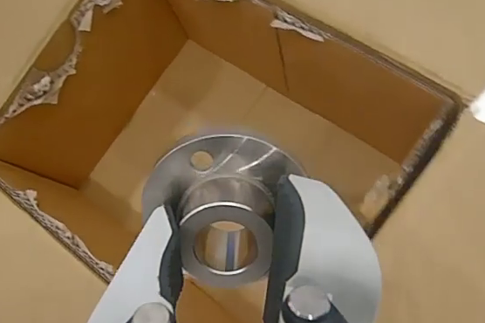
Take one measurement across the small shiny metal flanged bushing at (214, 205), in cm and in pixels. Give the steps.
True size ≈ 4.5 cm
Endpoints: (189, 274), (241, 134)
Apparent size = √((241 - 189)² + (274 - 134)²) = 149 px
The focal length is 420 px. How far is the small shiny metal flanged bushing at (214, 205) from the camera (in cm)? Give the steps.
Depth = focal length × true size / apparent size = 420 × 4.5 / 149 = 12.7 cm
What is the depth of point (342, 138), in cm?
43.8
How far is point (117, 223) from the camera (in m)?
0.461
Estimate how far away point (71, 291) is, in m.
0.299
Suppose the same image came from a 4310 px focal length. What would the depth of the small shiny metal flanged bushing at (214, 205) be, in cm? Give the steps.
Depth = focal length × true size / apparent size = 4310 × 4.5 / 149 = 130.2 cm
